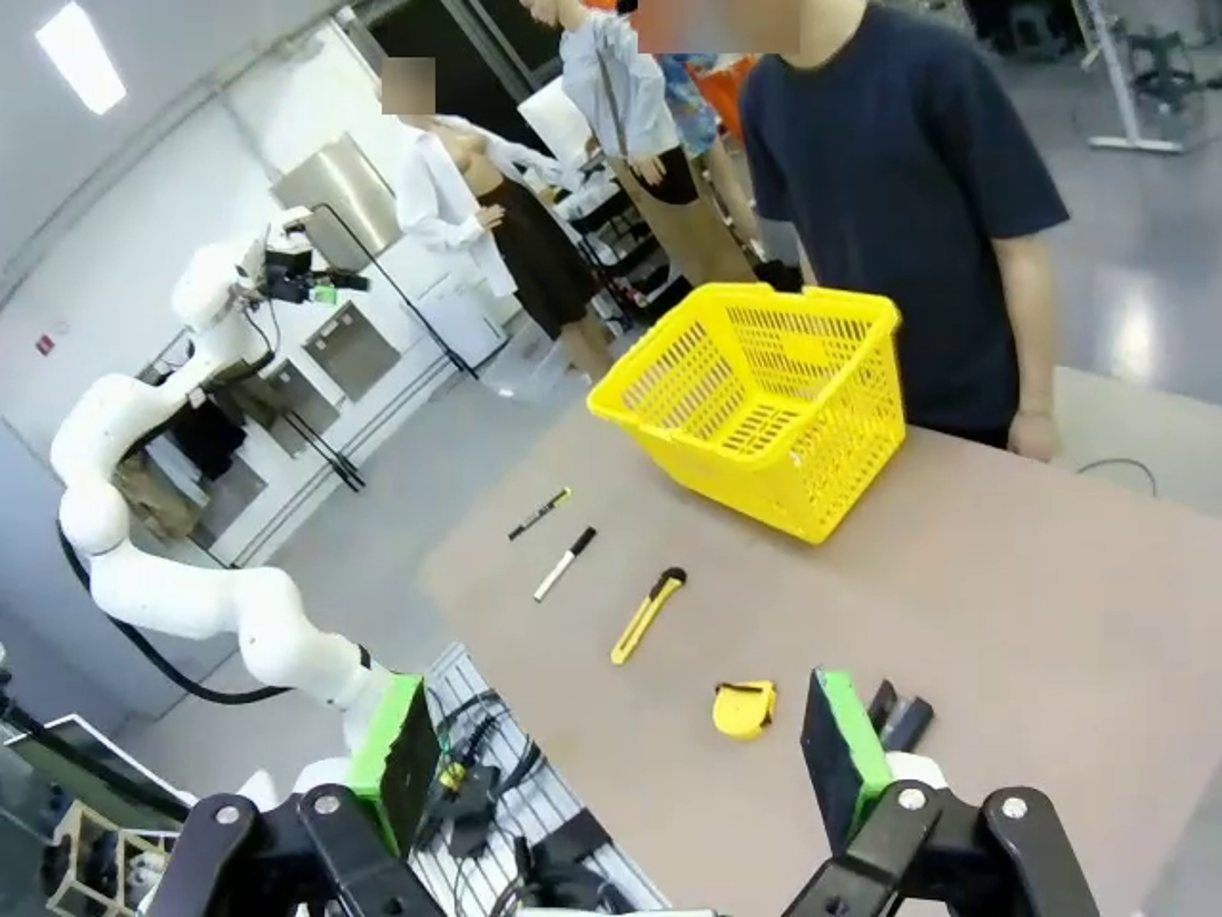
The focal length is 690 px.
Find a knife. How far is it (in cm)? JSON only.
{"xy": [648, 616], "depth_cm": 83.7}
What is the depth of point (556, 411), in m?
3.368
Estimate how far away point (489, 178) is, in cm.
238.4
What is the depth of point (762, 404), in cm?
100.1
